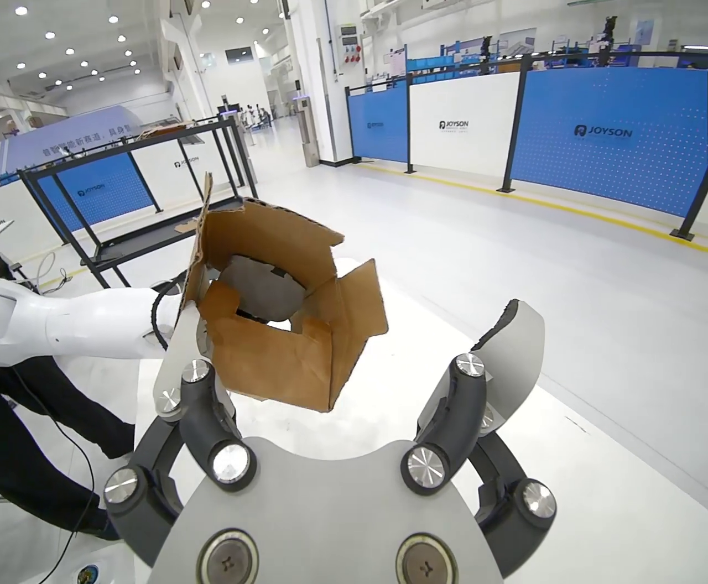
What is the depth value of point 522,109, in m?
Close to 2.114 m.
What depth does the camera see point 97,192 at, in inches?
Depth: 115.8 in.
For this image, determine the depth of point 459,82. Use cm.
Estimated at 248.3 cm.
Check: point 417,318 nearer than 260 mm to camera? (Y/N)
N
